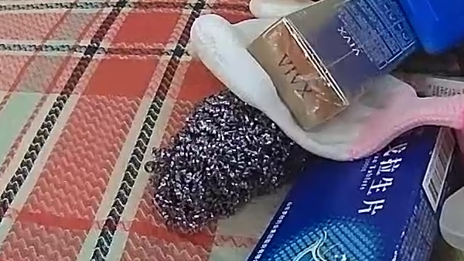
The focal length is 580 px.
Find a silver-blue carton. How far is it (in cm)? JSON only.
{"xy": [334, 50], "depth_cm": 21.0}
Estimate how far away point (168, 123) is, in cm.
26.6
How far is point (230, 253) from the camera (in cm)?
21.1
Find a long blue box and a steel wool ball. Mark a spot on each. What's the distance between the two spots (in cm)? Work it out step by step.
Long blue box: pixel (340, 260), depth: about 16.2 cm
Steel wool ball: pixel (216, 159), depth: about 20.4 cm
Difference in the image plane: about 4.8 cm
Depth difference = 20.4 - 16.2 = 4.2 cm
Total distance = sqrt(difference in the image plane^2 + depth difference^2) = sqrt(4.8^2 + 4.2^2) = 6.4 cm
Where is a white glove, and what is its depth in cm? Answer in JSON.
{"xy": [240, 44], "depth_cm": 20.5}
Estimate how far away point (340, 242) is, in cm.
16.8
